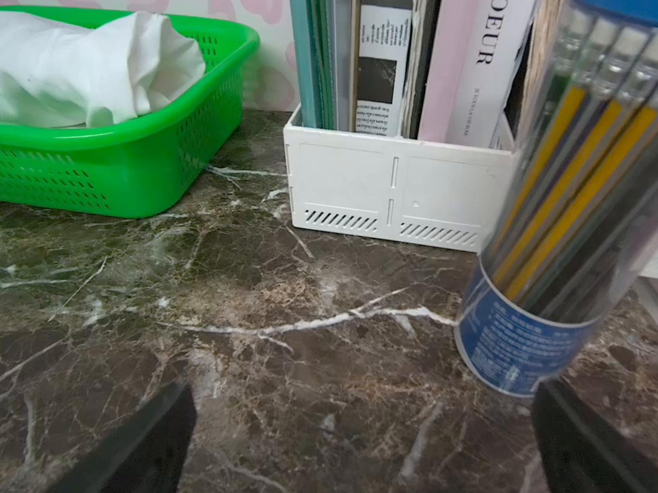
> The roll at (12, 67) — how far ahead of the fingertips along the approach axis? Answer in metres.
0.179 m in the pointing direction.
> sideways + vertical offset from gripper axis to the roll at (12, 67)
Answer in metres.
You'd move 0.230 m left and 0.059 m up.
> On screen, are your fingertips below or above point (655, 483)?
The fingertips appear above point (655, 483) in the image.
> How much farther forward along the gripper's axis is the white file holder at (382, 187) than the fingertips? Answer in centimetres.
18.2 cm forward.
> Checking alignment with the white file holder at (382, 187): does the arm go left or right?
Easy: right.
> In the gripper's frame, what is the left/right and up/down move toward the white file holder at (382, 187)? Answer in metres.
Shift 0.015 m right and 0.022 m down.
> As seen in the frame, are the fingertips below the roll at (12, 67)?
Yes.
